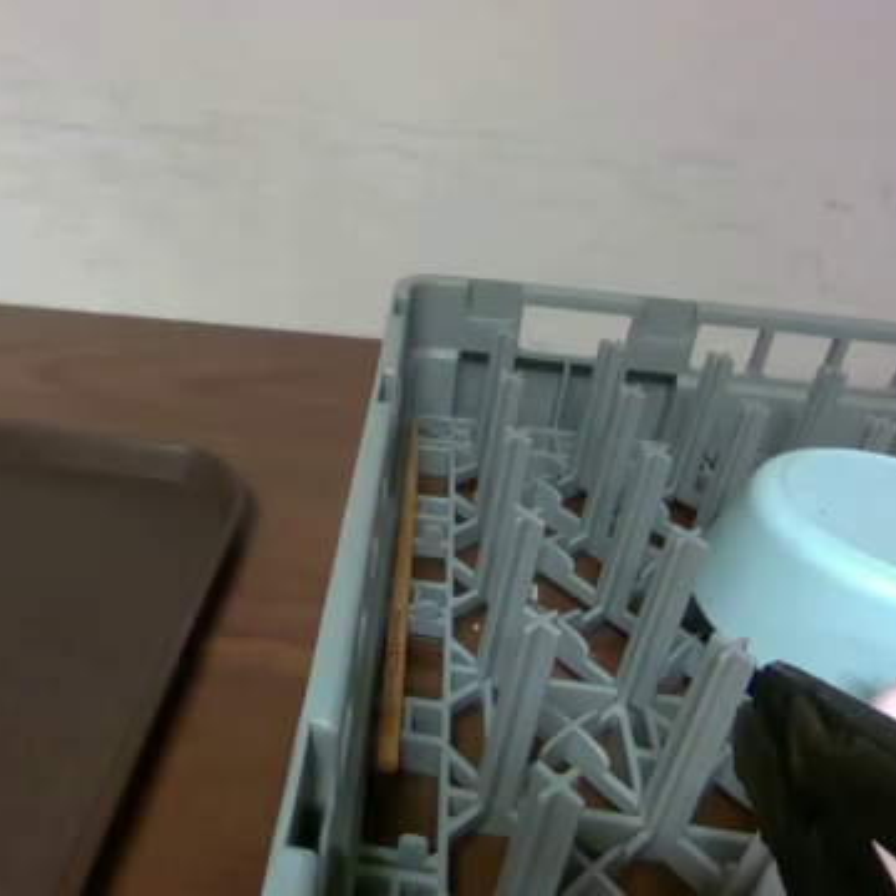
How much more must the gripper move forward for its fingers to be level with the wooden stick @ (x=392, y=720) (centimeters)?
Around 14.3 centimeters forward.
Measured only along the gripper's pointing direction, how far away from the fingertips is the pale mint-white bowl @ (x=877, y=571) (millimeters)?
141 millimeters in the pointing direction.
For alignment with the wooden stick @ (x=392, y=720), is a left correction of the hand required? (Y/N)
N
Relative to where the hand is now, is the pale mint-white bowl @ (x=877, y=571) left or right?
Looks like right.
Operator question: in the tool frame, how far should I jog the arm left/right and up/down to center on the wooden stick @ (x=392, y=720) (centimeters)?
The in-plane displacement from the gripper axis to the wooden stick @ (x=392, y=720) amounts to 2.0 centimeters right and 13.2 centimeters down.
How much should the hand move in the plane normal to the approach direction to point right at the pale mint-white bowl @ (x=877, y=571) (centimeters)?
Move the gripper 17.0 centimeters right and 6.9 centimeters down.
